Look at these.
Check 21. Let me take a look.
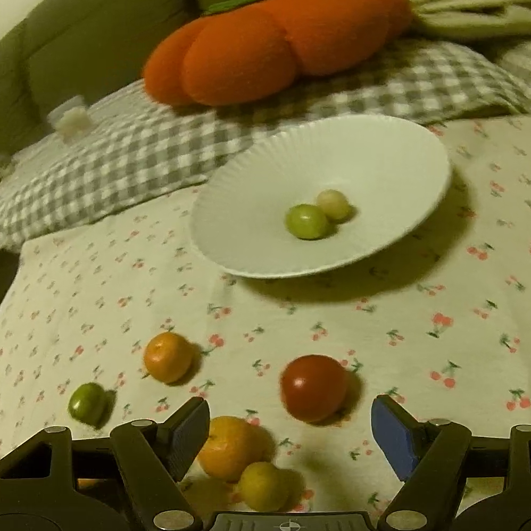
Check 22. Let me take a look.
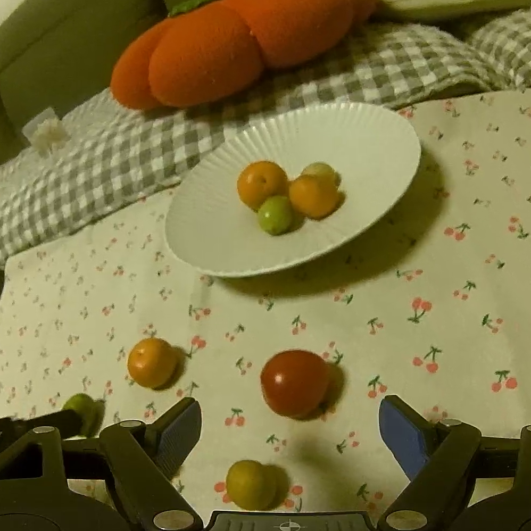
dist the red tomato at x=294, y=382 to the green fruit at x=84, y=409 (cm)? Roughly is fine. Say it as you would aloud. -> Seventeen centimetres.
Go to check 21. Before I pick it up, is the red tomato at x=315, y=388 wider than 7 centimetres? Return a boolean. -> False
